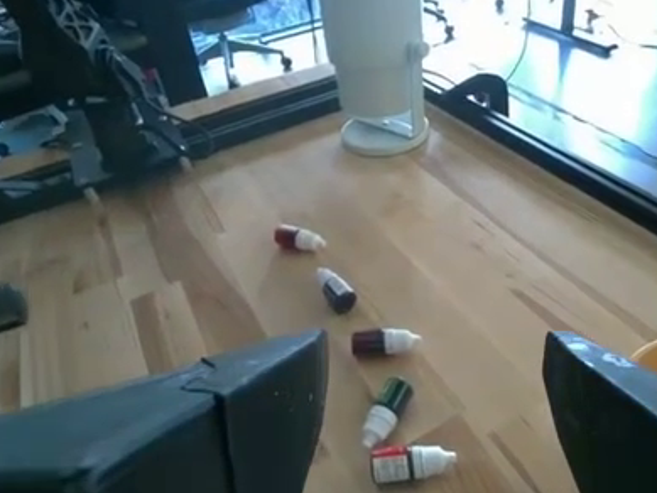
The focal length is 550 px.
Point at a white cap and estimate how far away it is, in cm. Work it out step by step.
Position in the image: (379, 424)
Edges: (364, 444), (388, 409)
Size in the image = √((388 - 364)² + (444 - 409)²) = 42 px
Actual size ≈ 2.5 cm
Distance = focal length · actual size / size in the image = 550 · 2.5 / 42 = 32.7 cm
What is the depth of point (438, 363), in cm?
38.0
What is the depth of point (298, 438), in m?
0.083
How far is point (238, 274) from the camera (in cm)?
47.9
